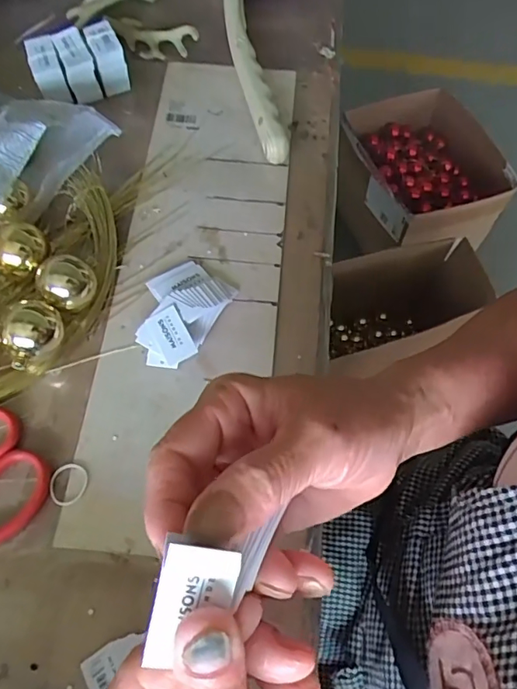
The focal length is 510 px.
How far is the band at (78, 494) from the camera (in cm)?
29.7
